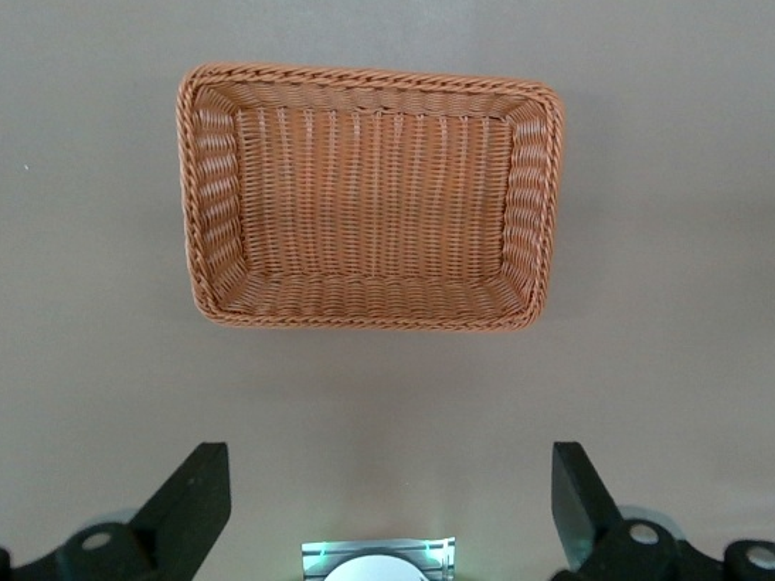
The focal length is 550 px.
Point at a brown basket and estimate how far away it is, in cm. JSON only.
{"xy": [373, 199], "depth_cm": 56.5}
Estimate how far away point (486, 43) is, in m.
0.536
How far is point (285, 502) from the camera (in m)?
0.661
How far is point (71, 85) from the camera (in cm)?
51.7
